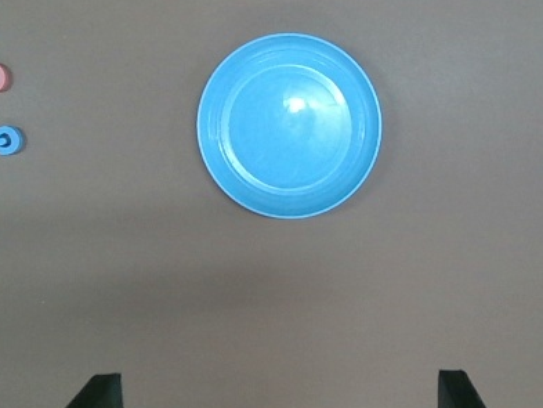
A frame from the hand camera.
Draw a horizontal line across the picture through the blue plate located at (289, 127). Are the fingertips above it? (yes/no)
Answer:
No.
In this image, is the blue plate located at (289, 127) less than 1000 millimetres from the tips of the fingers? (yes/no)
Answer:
Yes.
